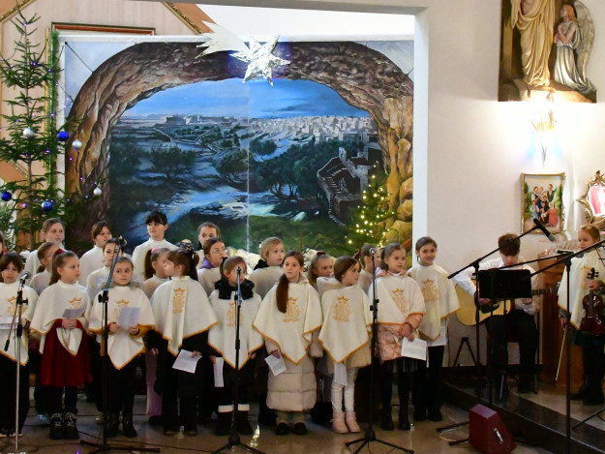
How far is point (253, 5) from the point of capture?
8999 mm

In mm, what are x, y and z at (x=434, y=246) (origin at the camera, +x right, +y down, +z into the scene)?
(1220, 178, 7958)

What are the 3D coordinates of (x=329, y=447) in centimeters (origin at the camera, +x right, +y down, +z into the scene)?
(21, 173, 682)

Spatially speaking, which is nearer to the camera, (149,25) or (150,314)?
(150,314)

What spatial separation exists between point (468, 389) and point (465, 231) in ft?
5.61

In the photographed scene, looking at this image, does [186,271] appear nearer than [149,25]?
Yes

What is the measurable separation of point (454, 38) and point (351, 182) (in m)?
4.10

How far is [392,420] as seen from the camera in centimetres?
762

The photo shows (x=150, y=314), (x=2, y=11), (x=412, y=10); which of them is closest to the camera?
(x=150, y=314)

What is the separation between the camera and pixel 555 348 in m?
8.63

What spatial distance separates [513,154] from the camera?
9338mm

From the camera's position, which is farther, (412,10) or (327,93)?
(327,93)

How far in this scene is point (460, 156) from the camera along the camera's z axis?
925cm

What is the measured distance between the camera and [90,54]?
12684 millimetres

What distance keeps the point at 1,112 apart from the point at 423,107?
639 centimetres

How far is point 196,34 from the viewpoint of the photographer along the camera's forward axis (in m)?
13.0

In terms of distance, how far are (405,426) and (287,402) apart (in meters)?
1.06

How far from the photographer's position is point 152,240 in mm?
8516

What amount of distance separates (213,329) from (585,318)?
3197 millimetres

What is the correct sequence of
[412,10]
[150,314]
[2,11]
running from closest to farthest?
[150,314], [412,10], [2,11]

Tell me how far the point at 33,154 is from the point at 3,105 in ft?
6.32

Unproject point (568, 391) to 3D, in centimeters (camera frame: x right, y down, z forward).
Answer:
(180, 111, 583)

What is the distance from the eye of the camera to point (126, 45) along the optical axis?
12773mm
